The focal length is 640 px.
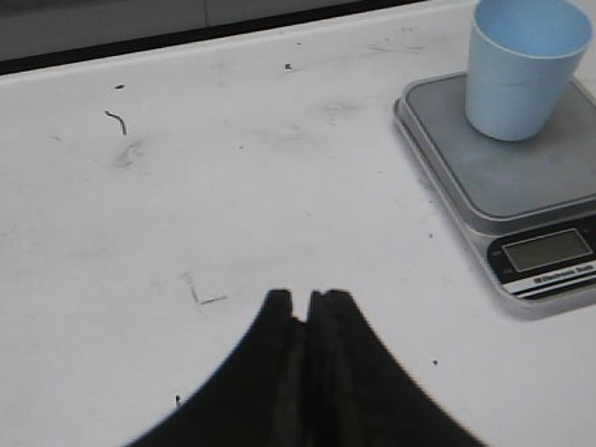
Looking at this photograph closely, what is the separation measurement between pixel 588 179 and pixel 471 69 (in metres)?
0.11

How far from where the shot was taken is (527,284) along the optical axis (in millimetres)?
395

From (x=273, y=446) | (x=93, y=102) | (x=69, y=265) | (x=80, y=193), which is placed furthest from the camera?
(x=93, y=102)

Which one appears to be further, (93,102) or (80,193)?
(93,102)

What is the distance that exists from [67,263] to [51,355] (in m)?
0.07

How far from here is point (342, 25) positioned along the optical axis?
60.6 centimetres

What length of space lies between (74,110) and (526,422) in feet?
1.34

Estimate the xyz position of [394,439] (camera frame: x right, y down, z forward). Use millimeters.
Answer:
(11, 24, 72)

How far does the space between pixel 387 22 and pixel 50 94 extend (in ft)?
1.03

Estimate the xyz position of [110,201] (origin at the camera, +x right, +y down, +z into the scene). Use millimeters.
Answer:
(-136, -16, 468)

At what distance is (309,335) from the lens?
4.50 inches

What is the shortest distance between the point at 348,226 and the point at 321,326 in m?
0.35

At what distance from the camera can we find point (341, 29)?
602 mm

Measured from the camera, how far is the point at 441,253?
43.6cm

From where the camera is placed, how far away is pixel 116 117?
52.4cm

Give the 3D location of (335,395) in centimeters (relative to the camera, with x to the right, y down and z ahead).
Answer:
(0.5, 2.4, 9.0)

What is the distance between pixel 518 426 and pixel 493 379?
0.095ft

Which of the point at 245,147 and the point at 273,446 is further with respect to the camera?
the point at 245,147

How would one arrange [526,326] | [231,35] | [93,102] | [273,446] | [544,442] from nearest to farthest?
[273,446], [544,442], [526,326], [93,102], [231,35]

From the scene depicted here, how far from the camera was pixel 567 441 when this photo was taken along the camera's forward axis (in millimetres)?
357

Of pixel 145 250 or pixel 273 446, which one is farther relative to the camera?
pixel 145 250

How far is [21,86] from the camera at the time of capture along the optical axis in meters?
0.55

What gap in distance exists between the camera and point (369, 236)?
0.45 meters
